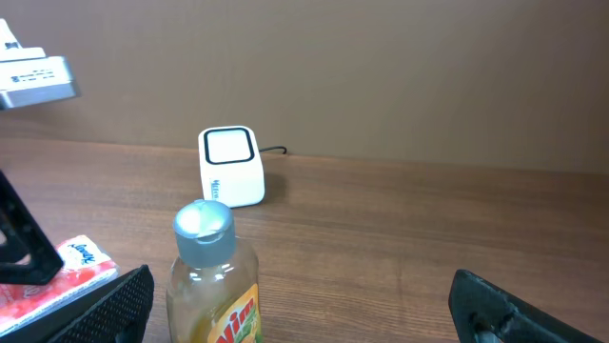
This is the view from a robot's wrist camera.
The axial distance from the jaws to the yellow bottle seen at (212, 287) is 5 centimetres.
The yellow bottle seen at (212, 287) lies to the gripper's left.
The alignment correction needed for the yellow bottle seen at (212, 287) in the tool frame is 5 centimetres left and 5 centimetres down.
